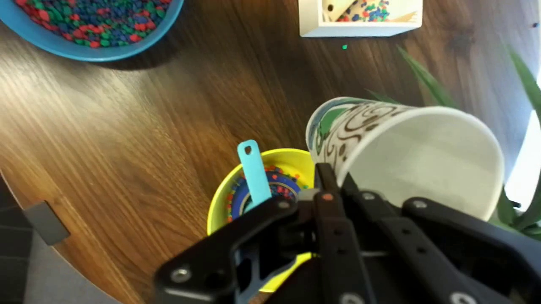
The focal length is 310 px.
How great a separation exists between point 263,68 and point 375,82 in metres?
0.163

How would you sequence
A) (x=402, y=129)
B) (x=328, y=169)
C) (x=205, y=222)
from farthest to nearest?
(x=205, y=222), (x=402, y=129), (x=328, y=169)

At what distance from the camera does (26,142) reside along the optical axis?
0.341 meters

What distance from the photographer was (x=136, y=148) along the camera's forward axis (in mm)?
371

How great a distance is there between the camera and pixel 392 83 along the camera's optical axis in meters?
0.446

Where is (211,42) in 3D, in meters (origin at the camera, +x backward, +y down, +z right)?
(-0.372, -0.134, -0.074)

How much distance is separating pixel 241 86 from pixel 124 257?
0.260 m

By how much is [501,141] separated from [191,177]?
20.09 inches

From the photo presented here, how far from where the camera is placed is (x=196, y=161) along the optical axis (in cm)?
39.2

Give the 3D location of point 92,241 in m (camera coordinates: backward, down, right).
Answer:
(-0.376, 0.106, -0.219)

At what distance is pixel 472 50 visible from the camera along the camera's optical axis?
47.4 cm

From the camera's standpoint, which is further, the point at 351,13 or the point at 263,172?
the point at 351,13

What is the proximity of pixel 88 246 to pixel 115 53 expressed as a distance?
23.4 cm

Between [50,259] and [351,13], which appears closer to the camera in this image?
[351,13]

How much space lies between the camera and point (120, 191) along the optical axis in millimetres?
374

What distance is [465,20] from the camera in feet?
1.513

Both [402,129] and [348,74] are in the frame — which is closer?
[402,129]

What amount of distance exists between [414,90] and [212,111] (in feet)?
0.971

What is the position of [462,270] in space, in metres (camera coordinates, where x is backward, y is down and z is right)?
(-0.106, 0.040, 0.065)

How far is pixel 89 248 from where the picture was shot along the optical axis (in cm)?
37.6

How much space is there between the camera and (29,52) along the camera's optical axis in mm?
327

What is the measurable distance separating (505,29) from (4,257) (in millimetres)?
1715

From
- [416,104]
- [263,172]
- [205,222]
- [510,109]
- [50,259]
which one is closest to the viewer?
[263,172]
